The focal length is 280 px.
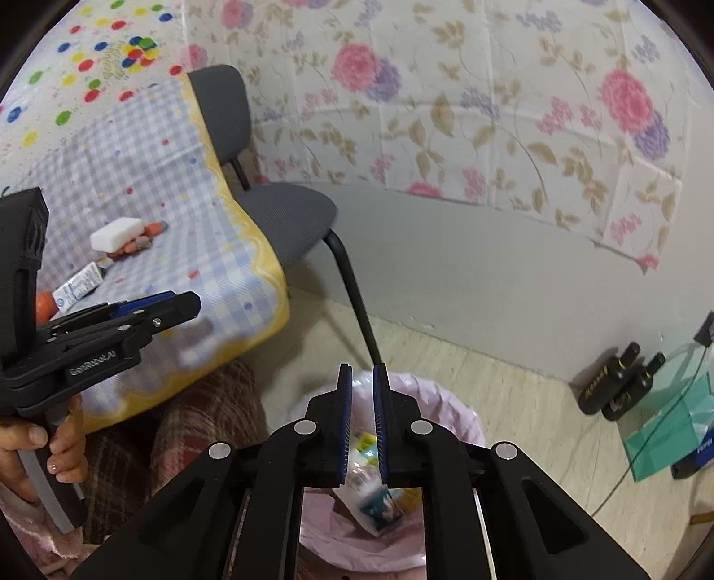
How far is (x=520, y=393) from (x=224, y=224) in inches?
29.96

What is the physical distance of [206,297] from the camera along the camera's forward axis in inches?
10.78

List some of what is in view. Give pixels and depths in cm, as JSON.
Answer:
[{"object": "grey chair", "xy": [286, 223], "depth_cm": 35.0}, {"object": "pink-lined bin", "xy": [452, 407], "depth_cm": 32.4}]

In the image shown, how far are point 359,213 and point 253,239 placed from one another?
14.85 inches

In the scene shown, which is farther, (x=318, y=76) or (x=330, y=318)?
(x=330, y=318)

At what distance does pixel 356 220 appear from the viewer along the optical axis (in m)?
0.675

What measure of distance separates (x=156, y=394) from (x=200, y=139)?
1.706ft

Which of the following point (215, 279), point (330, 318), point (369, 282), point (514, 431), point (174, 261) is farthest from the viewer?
point (330, 318)

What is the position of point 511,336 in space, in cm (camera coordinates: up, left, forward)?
(-11.2, -38.7, 60.7)

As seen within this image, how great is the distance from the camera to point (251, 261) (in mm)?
300

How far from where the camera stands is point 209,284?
0.279 metres

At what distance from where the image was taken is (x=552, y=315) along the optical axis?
0.506 meters

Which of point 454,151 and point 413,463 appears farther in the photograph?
point 454,151

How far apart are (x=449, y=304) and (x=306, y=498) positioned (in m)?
0.538

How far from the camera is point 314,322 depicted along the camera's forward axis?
0.882 metres

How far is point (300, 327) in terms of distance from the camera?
867 mm

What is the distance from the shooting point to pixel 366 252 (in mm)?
722

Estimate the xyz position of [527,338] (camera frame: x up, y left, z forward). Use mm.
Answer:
(-114, -420, 579)
